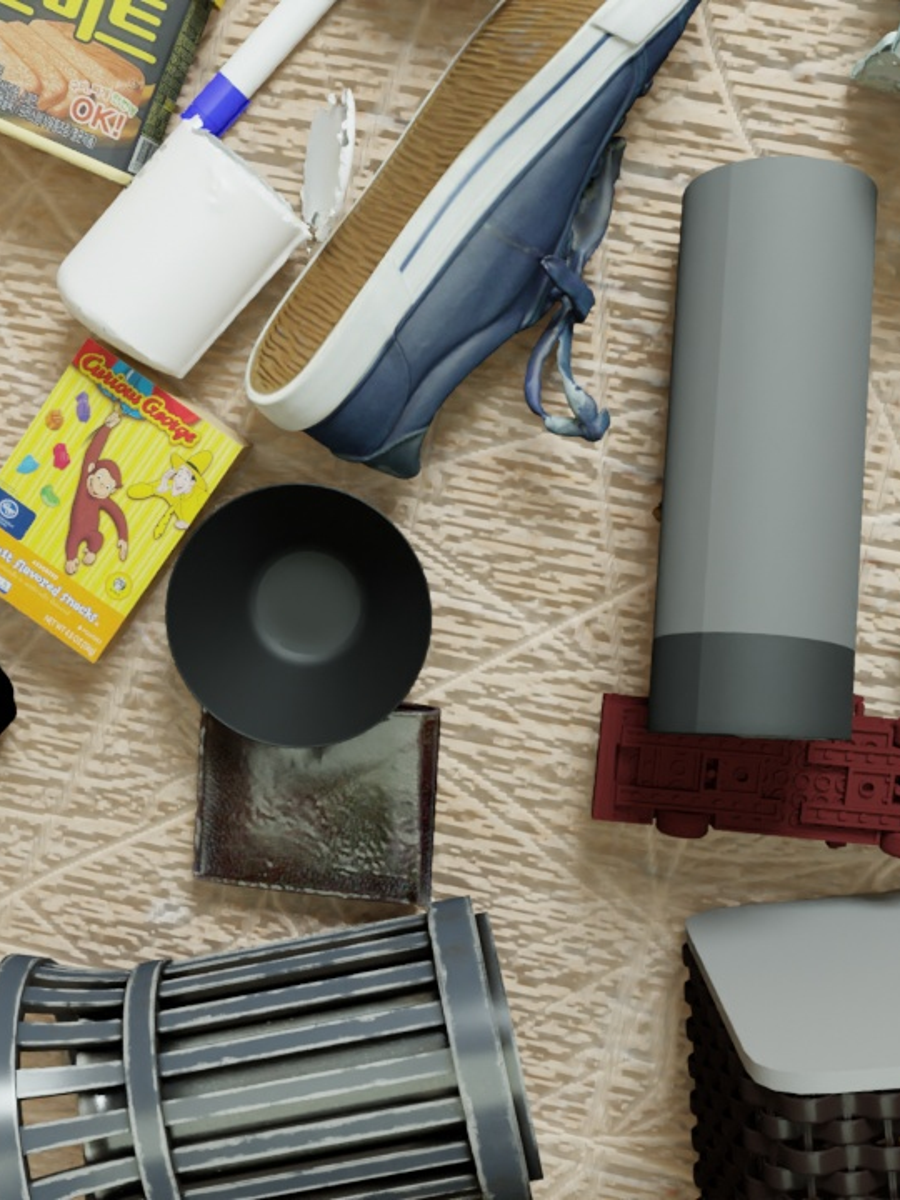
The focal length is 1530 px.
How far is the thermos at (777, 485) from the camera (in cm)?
65.3
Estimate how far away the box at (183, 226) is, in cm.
69.6
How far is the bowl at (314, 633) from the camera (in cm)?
73.0
